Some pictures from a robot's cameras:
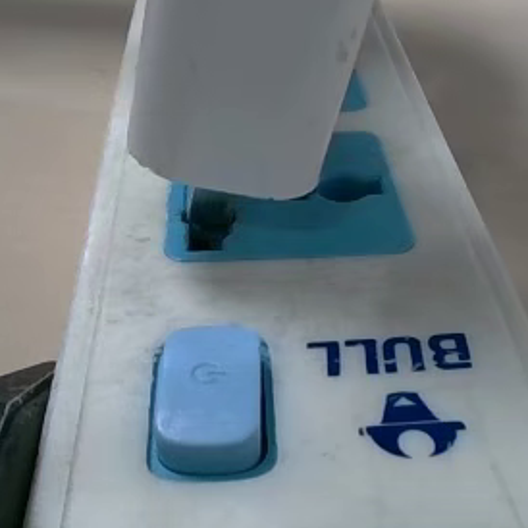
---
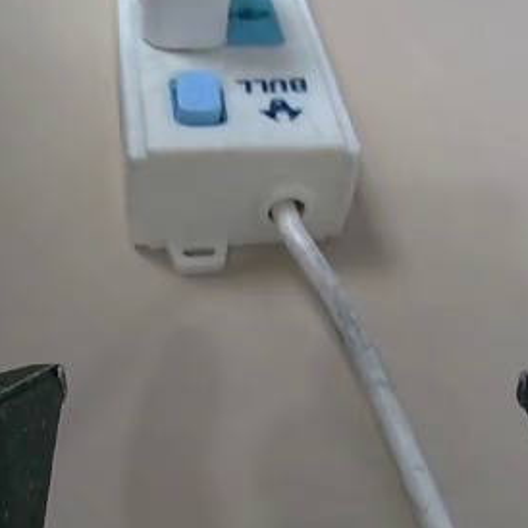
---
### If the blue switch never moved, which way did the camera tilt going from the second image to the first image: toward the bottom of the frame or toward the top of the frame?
toward the top of the frame

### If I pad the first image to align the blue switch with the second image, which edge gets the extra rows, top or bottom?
bottom

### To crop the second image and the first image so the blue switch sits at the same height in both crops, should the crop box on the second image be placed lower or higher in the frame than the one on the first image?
higher

